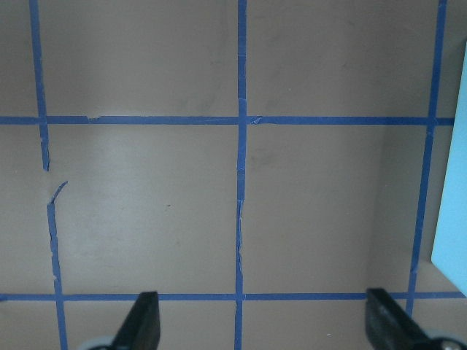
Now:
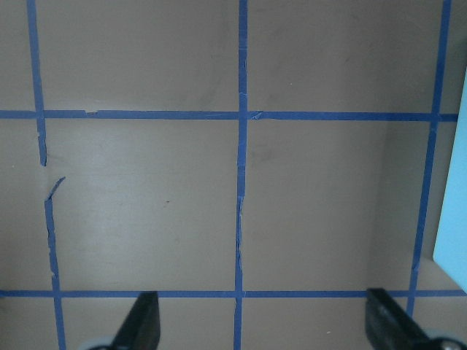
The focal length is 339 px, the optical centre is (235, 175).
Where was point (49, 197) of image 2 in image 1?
[52, 202]
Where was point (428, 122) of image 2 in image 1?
[425, 126]
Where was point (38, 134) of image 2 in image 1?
[41, 140]
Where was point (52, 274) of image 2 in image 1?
[55, 278]
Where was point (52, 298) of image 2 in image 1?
[54, 302]
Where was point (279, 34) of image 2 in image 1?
[278, 41]
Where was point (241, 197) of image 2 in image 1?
[241, 201]
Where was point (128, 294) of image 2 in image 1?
[129, 297]
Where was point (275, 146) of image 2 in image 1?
[274, 150]
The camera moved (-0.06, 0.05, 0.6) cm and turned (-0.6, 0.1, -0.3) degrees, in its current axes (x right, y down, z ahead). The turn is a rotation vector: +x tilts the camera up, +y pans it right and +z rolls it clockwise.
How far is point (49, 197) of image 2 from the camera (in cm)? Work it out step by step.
In image 1: (52, 202)
Lens distortion: small
With the camera's turn undone = (52, 202) rotated by (0.6, -0.1, 0.3) degrees = (51, 197)
Disparity in x = 51 − 49 = 2 px, too small to triangulate
Estimated depth ≈ 43.0 cm
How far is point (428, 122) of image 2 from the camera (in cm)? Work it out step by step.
In image 1: (425, 126)
Lens distortion: small
With the camera's turn undone = (425, 126) rotated by (0.6, -0.1, 0.3) degrees = (425, 123)
Disparity in x = 425 − 428 = -3 px, too small to triangulate
Estimated depth ≈ 41.8 cm
